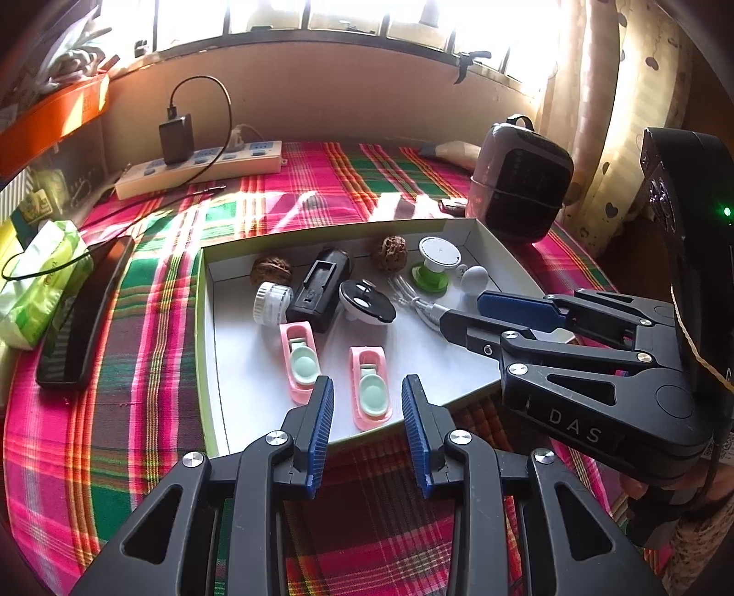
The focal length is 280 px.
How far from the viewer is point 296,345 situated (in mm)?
152

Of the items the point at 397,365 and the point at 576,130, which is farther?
the point at 576,130

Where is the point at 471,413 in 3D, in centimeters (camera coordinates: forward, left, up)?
(16.2, -6.6, -6.4)

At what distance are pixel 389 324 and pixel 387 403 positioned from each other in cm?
7.2

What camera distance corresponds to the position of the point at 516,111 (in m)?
0.462

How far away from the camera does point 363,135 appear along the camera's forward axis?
0.466m

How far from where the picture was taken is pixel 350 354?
15.9 cm

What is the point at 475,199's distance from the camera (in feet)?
0.887

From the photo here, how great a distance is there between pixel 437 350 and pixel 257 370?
11.8 centimetres

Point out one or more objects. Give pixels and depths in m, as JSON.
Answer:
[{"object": "pink clip", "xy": [369, 388], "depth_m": 0.138}]

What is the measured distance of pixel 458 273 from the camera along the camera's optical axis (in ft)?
0.779

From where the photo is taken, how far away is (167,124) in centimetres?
23.7

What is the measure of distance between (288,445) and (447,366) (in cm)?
13.1

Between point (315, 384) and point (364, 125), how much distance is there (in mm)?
510

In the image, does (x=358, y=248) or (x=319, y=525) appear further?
(x=358, y=248)

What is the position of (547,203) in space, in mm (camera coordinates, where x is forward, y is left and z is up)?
(250, -200, 119)

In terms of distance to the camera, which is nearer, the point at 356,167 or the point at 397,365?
the point at 397,365

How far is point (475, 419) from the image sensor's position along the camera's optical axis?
0.160m
